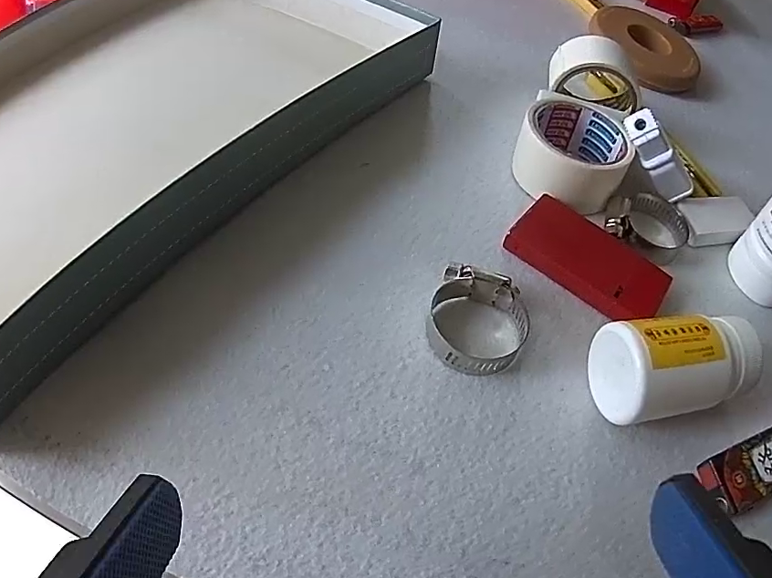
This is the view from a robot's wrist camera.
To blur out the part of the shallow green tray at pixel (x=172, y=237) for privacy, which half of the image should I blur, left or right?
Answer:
Left
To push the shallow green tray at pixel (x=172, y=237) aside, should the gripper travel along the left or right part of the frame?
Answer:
Left
